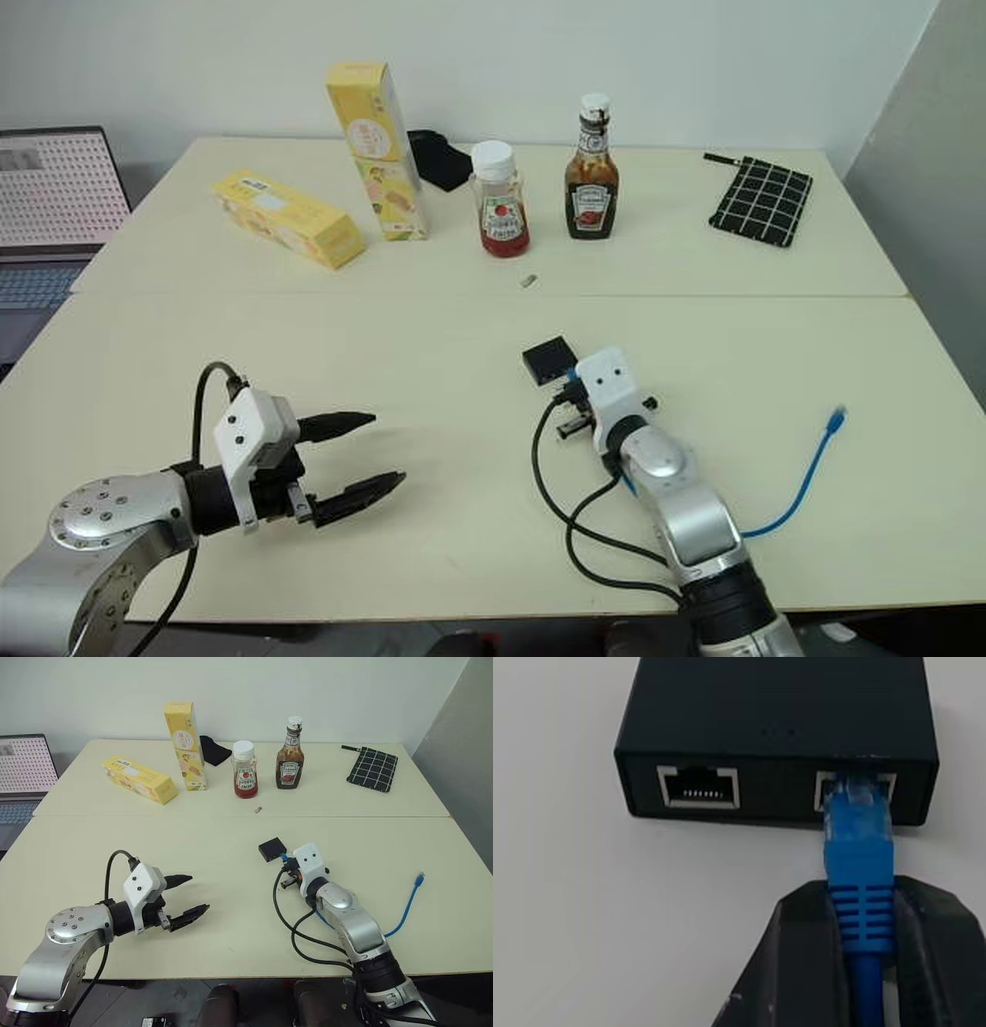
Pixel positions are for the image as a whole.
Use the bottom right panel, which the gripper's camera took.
* **depth reading for the surface at x=977, y=996:** 62 mm.
* **dist the surface at x=977, y=996 to the surface at x=972, y=851:** 62 mm.
* **depth reading for the surface at x=719, y=671:** 115 mm.
* **the surface at x=691, y=843–the surface at x=719, y=671 distance:** 33 mm.
* **measured depth of the surface at x=745, y=769:** 106 mm.
* **Euclidean the surface at x=745, y=769–the surface at x=710, y=846:** 19 mm.
* **depth to the surface at x=609, y=870:** 115 mm.
